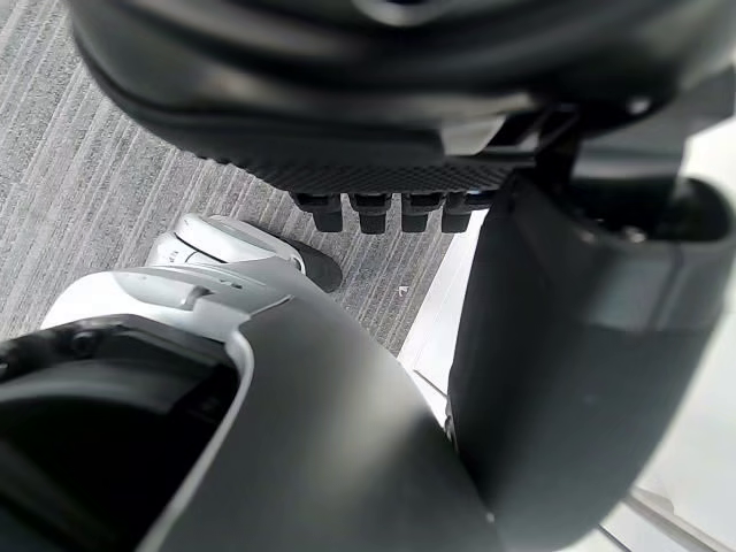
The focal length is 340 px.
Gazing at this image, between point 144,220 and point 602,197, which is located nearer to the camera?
point 602,197

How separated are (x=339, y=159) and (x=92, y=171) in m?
0.643

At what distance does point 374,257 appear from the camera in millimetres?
622

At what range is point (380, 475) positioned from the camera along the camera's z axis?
0.197 ft

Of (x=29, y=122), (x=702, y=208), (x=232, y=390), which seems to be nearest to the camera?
(x=702, y=208)

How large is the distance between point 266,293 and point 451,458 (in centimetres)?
7.2

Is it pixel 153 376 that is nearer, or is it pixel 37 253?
pixel 153 376

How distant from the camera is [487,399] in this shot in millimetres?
61

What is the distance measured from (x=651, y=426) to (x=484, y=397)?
24 millimetres

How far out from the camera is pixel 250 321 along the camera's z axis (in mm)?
85

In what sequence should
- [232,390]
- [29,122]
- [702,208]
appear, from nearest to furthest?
[702,208], [232,390], [29,122]

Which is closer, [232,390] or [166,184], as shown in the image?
[232,390]

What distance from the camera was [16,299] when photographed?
509 millimetres

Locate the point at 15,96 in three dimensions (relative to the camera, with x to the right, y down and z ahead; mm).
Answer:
(-546, -292, 482)

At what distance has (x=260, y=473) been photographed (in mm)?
50

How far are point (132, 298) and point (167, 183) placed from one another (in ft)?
1.846

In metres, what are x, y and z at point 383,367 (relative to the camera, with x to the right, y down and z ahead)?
(0.000, 0.020, 0.091)

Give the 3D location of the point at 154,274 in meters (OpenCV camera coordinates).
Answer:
(-0.065, -0.005, 0.097)

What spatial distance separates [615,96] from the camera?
0.155 feet

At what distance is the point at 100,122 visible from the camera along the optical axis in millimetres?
513

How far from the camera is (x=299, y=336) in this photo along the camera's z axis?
0.085 m

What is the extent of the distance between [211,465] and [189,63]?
58mm

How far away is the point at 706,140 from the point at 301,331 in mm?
319
